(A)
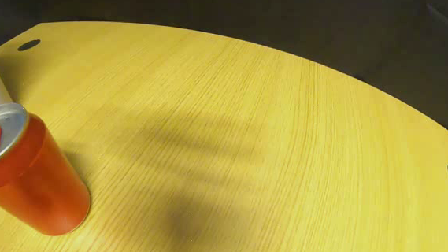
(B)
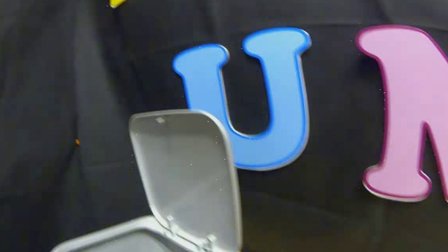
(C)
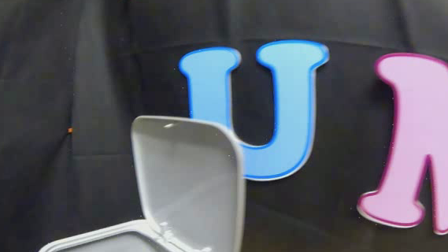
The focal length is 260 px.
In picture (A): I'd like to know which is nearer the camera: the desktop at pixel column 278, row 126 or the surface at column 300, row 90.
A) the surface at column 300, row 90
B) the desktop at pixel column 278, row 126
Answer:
B)
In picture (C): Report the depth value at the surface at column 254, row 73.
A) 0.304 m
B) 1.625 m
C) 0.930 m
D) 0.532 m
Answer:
D)
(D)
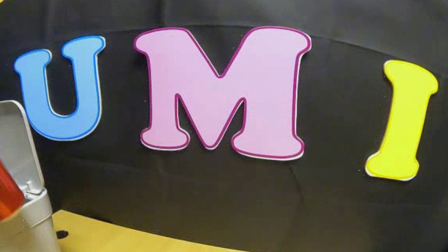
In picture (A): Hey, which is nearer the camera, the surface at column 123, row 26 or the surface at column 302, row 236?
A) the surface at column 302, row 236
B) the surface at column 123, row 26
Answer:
A)
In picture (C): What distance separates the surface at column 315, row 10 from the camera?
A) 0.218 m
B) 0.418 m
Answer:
B)
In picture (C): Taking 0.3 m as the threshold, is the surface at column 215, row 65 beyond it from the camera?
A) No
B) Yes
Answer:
B)
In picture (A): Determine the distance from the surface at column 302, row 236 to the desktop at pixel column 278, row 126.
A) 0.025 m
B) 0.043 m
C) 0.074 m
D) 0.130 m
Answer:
D)
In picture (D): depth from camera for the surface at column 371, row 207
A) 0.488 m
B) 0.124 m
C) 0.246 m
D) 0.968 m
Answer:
A)
